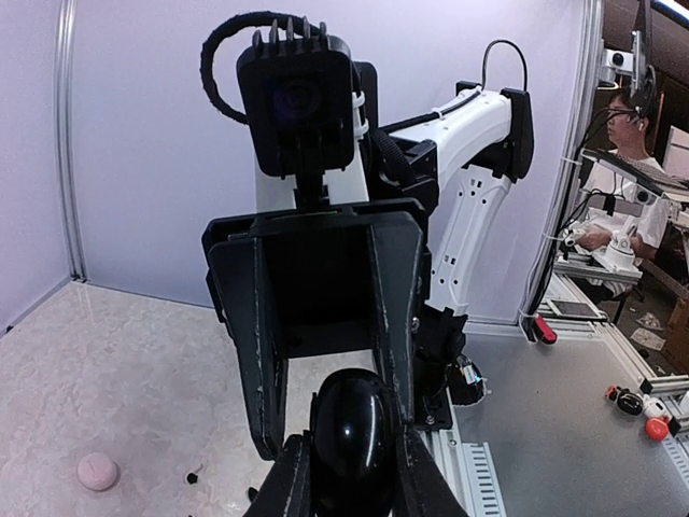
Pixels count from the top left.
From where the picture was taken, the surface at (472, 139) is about 34.0 centimetres away.
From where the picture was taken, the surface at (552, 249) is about 66.8 centimetres away.
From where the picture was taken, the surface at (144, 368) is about 51.3 centimetres away.
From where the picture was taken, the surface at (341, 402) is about 8.2 centimetres away.
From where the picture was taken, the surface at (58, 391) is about 42.5 centimetres away.
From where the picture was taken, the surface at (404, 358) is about 11.0 centimetres away.
